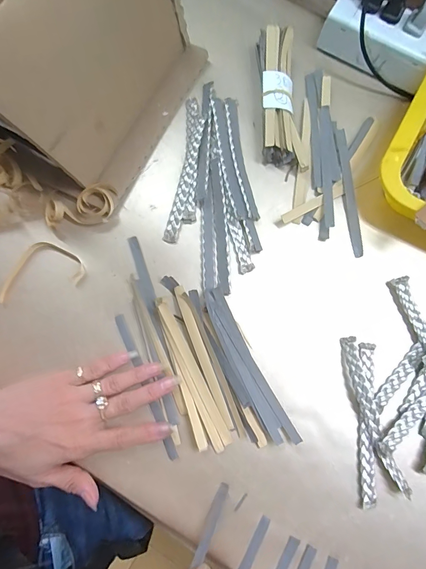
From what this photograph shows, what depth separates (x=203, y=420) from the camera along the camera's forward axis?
29.9 centimetres

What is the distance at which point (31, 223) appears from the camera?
33.9cm

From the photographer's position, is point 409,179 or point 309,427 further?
point 409,179

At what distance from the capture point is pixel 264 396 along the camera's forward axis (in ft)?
1.00

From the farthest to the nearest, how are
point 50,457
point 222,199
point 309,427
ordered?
point 222,199 > point 309,427 > point 50,457

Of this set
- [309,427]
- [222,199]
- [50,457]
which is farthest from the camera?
[222,199]

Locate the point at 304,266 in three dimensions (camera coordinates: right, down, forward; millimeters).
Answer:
(91, -18, 338)

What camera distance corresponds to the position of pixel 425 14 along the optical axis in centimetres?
32.4

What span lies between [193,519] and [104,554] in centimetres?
16.0

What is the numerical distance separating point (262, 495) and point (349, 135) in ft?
1.15

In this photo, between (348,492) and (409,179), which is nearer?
(348,492)

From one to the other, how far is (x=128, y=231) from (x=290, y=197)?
0.17m

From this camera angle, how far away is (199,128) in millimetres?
348

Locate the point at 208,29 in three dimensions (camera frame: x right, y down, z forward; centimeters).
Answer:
(-0.5, -27.7, 37.3)

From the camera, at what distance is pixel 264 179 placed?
34.8 cm

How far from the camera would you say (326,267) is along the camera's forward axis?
1.104 ft

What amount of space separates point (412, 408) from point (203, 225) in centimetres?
25.1

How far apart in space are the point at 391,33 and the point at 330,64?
0.06 metres

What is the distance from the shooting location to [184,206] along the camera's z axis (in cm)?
33.7

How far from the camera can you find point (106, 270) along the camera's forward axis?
330mm

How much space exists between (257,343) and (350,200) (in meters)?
0.17

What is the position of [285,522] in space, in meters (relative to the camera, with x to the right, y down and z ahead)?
(0.060, 0.198, 0.287)
